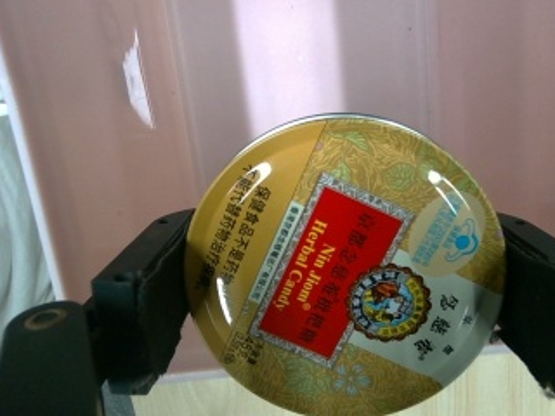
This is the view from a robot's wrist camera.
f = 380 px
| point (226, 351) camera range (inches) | 3.1 |
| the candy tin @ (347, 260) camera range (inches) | 2.8 |
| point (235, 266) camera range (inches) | 2.9 |
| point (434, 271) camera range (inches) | 2.8 |
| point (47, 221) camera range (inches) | 9.7 |
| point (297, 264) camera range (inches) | 2.9 |
